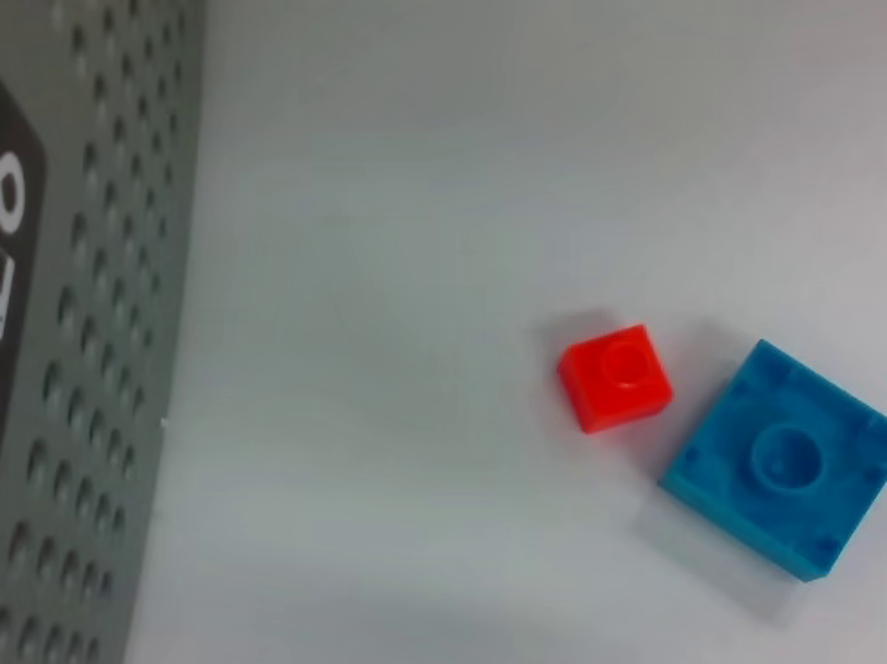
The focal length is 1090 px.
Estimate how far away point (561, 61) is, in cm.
23.0
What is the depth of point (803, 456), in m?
0.197
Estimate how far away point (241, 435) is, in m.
0.213
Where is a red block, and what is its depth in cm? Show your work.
Position in the image: (613, 377)
Endpoints: (570, 397), (660, 361)
Size in pixels = √((660 − 570)² + (397 − 361)²) = 97 px
Physical size ≈ 1.7 cm
Depth = focal length × physical size ÷ size in pixels = 1090 × 1.7 ÷ 97 = 19.1 cm
